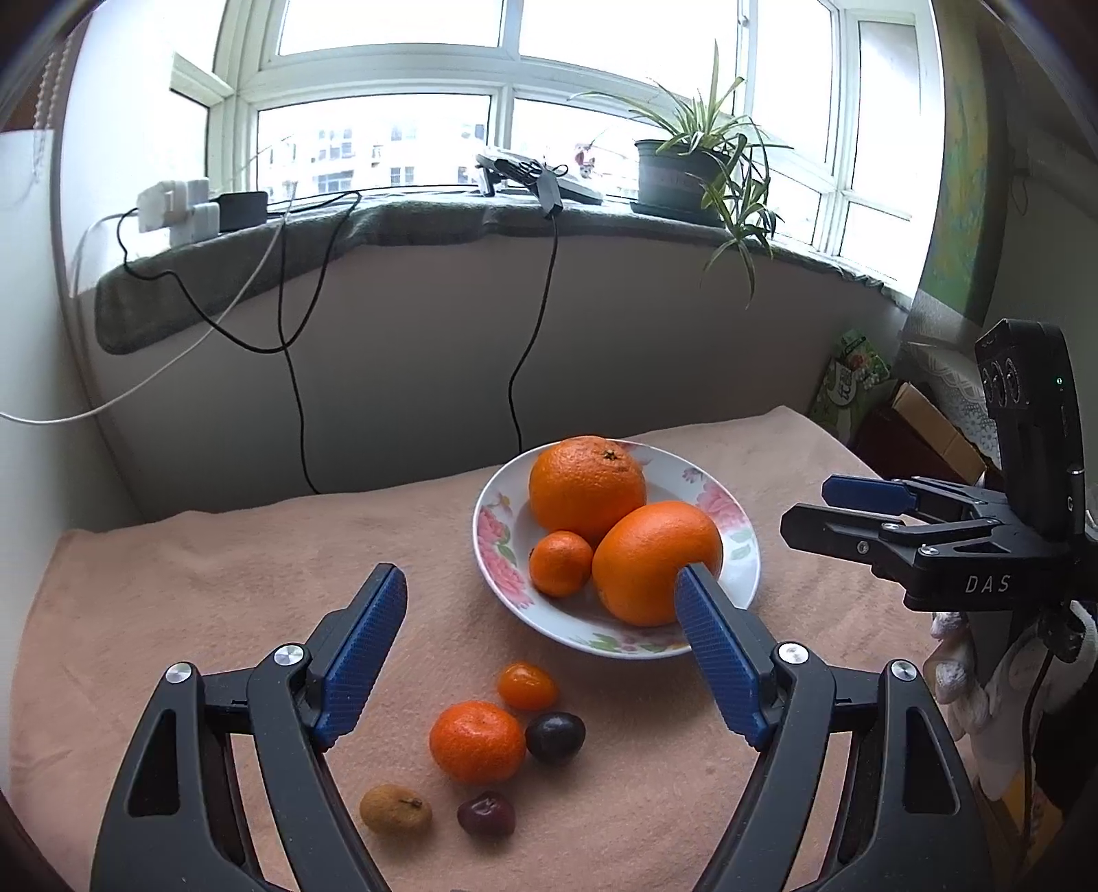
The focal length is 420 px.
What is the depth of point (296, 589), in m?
0.216
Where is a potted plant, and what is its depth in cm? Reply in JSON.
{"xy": [687, 175], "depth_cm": 44.0}
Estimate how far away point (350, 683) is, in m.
0.073
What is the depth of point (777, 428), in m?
0.420
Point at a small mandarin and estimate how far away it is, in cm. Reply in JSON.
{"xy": [561, 563], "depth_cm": 21.4}
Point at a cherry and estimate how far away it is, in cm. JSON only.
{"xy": [486, 814], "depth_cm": 12.3}
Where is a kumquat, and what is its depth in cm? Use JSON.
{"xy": [527, 685], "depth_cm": 17.4}
